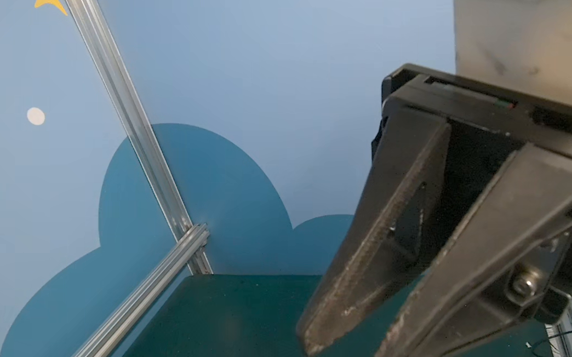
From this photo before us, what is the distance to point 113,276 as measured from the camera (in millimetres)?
669

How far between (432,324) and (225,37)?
1.938ft

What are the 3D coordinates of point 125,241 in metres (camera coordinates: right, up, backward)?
(-0.288, -0.111, -0.698)

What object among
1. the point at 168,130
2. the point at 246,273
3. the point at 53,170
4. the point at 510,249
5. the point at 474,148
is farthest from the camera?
the point at 246,273

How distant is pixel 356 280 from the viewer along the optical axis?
0.11 metres

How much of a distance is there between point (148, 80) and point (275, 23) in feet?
0.85

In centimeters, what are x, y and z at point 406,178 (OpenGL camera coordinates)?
(4.1, -0.1, -12.0)

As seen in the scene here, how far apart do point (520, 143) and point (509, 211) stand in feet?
0.07

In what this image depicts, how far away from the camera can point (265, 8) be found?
0.58 m

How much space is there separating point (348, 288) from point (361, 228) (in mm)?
19

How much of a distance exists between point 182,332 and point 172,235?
0.20m

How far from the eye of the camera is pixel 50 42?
61.6cm

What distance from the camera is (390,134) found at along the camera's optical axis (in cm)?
13.2

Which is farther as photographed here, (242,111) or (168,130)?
(168,130)

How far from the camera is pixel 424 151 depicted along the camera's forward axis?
121 millimetres

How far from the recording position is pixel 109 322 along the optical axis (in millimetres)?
612

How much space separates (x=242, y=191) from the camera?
0.73 meters

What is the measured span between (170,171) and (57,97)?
21.6 cm

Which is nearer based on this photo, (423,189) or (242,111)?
(423,189)

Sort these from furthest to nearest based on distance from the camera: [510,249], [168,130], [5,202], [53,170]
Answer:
[168,130] → [53,170] → [5,202] → [510,249]

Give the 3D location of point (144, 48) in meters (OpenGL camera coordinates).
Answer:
(-0.235, 0.201, -0.674)

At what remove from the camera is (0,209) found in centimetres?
53.3

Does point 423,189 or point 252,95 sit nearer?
point 423,189
